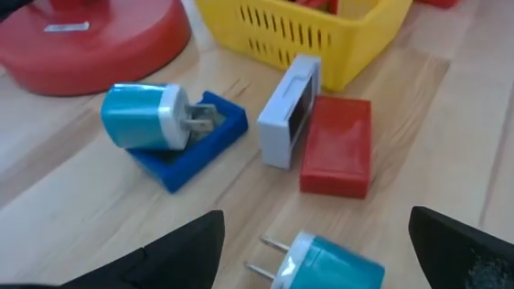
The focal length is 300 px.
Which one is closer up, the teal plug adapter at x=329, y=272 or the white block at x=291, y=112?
the teal plug adapter
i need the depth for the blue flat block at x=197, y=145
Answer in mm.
roughly 161 mm
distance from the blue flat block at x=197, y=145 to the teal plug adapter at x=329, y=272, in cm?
roughly 10.0 cm
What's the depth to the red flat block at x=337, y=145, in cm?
roughly 15.6 cm
